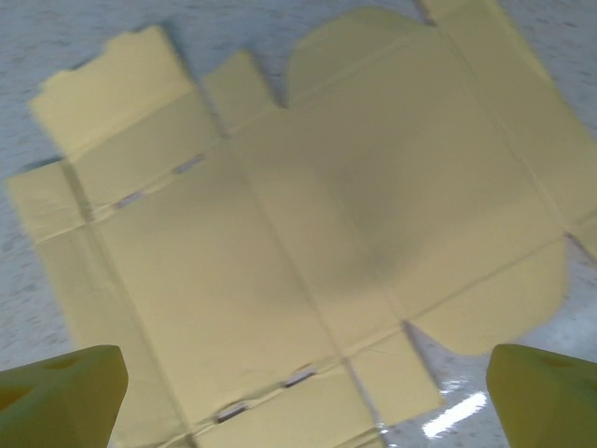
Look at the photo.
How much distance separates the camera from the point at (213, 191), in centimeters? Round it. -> 23
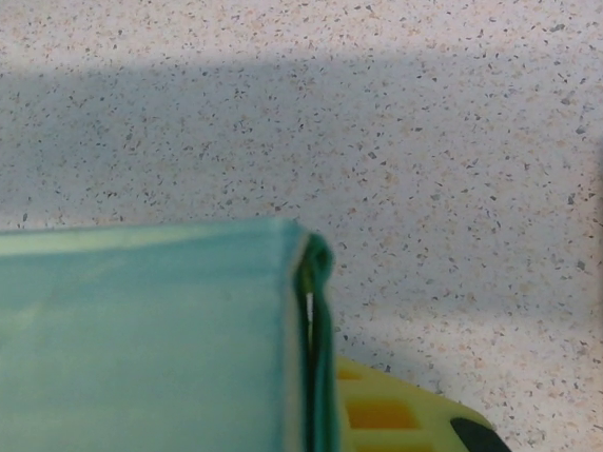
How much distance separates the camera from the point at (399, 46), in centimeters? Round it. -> 24
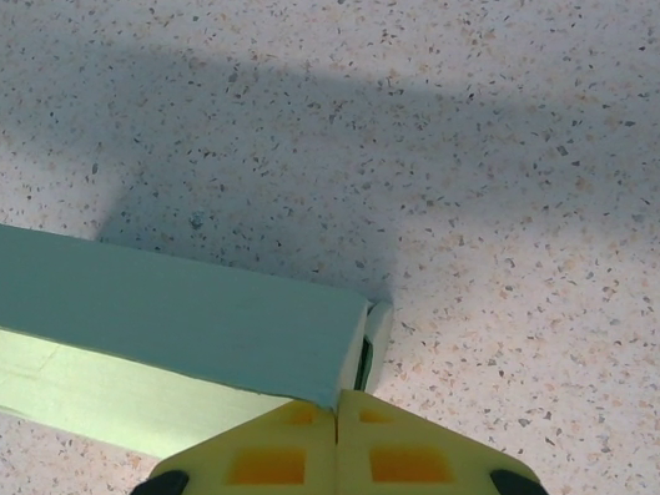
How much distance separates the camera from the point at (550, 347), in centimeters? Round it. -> 20
